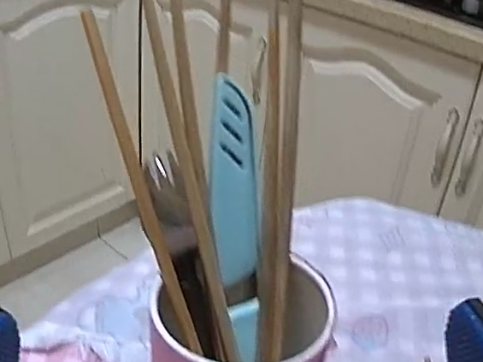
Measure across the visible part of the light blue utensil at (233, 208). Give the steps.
Real size ≈ 12.4 cm
Edges: (231, 78), (236, 340)
Size in pixels = √((236 − 231)² + (340 − 78)²) = 262 px
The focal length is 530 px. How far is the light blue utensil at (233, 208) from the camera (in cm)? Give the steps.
Distance = focal length × real size / size in pixels = 530 × 12.4 / 262 = 25.1 cm
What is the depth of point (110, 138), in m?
1.355
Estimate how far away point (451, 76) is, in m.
0.788
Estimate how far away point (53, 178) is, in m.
1.259
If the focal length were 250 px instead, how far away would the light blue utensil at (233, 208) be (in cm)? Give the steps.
Distance = focal length × real size / size in pixels = 250 × 12.4 / 262 = 11.8 cm
